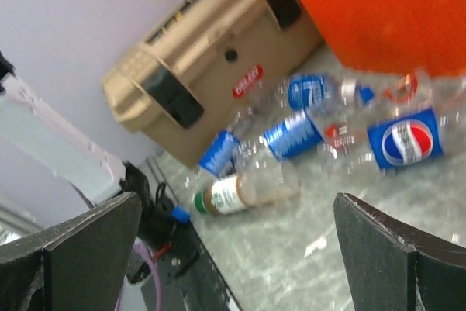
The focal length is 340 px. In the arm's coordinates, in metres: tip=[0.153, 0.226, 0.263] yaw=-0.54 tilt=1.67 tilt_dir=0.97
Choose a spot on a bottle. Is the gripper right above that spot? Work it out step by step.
Bottle: at (453, 126)
Going straight down, the gripper lands: below the image
Gap right in the image ≈ 0.125 m
Gap up in the image ≈ 0.198 m
Image right, in the arm's axes = (cos(yaw), sin(yaw)) = (cos(-0.54), sin(-0.54)) = (0.858, -0.514)
Image up, in the arm's axes = (-sin(yaw), cos(yaw)) = (0.514, 0.858)
Move = gap right · image right + gap up · image up = 0.125 · (0.858, -0.514) + 0.198 · (0.514, 0.858) = (0.209, 0.106) m
Goal = tip + move = (0.153, 0.226) + (0.209, 0.106) = (0.362, 0.332) m
Length of the move = √(0.209² + 0.106²) = 0.234 m
Lined up (within 0.02 m)? 0.234 ≥ 0.02, so no
